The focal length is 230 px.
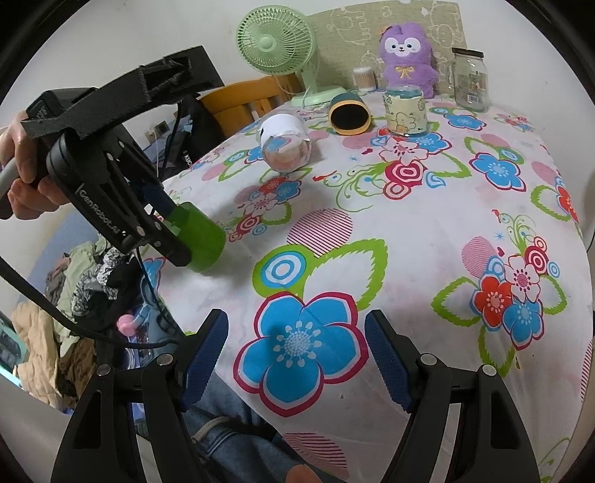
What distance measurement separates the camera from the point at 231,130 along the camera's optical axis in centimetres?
101.0

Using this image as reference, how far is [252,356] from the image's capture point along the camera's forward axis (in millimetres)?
147

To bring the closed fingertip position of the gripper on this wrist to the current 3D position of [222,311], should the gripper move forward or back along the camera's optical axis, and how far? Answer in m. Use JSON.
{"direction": "back", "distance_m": 0.019}

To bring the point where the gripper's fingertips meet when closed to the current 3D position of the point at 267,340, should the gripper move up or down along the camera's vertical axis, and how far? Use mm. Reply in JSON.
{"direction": "down", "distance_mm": 25}

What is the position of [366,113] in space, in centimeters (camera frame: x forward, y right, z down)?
(30.4, 11.2, -22.5)

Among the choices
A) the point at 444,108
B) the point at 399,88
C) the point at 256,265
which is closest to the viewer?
the point at 256,265

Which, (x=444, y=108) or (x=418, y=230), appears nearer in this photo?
(x=418, y=230)

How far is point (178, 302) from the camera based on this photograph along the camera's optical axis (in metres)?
0.20

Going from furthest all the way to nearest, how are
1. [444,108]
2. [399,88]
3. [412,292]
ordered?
[444,108] > [399,88] > [412,292]

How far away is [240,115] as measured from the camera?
0.90 m

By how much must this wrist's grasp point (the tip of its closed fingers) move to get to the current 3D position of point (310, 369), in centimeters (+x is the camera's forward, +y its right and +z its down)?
(0.0, 0.8, 3.6)

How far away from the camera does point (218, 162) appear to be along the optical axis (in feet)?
1.39

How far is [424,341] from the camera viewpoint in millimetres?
117

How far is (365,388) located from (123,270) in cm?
89.4

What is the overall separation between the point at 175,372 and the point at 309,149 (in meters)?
0.28

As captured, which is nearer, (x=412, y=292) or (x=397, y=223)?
(x=412, y=292)

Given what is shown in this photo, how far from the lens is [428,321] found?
0.405 feet

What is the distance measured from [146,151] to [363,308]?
148.5cm

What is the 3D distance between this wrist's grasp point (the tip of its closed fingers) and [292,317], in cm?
3.1

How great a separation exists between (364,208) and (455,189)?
3.99 inches

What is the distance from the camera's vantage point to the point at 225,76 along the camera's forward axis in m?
0.77

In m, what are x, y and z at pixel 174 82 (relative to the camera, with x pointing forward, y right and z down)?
(0.080, -0.062, -0.087)

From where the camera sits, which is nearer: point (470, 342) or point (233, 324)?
point (470, 342)

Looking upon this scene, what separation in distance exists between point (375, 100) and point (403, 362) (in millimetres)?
559

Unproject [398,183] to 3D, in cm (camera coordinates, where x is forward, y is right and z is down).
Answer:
(21.2, 10.6, -7.2)

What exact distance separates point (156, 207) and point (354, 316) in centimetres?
19.7

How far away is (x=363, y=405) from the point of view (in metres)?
0.10
